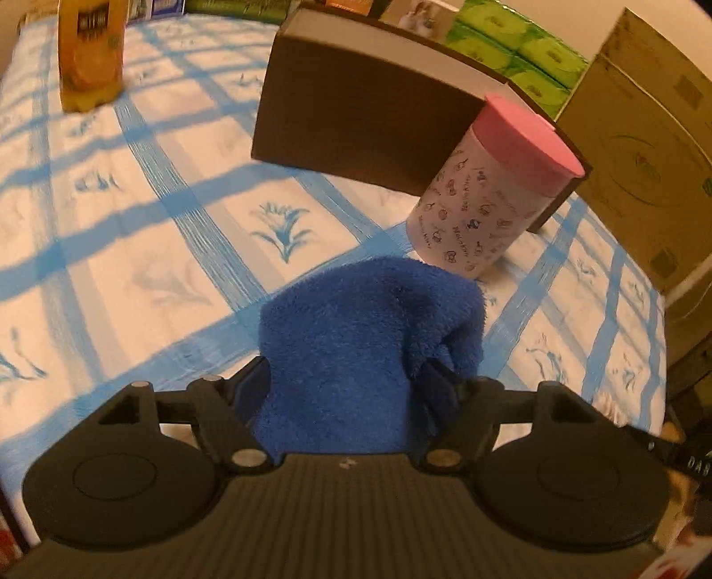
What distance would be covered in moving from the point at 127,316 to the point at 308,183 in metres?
0.180

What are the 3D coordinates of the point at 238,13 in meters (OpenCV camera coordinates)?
(-0.256, -0.634, 0.563)

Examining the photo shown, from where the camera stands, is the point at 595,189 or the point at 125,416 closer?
the point at 125,416

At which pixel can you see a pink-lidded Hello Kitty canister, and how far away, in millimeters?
[489, 191], 204 millimeters

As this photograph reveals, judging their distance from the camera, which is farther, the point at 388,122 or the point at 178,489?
the point at 388,122

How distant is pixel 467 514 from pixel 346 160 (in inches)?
10.90

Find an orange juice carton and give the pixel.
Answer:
(89, 53)

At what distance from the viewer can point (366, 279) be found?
0.466 feet

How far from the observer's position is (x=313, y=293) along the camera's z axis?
0.455 ft

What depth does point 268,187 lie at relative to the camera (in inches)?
10.13

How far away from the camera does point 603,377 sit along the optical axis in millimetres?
258

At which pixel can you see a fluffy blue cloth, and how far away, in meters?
[365, 338], 0.128 meters

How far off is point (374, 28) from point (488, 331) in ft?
1.337

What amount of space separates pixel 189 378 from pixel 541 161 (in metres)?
0.241

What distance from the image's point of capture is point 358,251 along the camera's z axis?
9.72 inches

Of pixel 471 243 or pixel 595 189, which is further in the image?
pixel 595 189

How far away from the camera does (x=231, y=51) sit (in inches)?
16.67

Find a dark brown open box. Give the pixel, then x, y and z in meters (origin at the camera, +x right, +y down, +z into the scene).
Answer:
(365, 116), at (0.015, -0.131, 0.241)

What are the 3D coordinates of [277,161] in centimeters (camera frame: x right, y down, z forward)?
(-6.1, -10.5, 27.5)

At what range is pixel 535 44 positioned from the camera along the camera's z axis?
1.375ft

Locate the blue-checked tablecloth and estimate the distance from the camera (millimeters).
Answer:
[133, 187], 214 millimeters

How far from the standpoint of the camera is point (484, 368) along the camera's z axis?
22.1cm
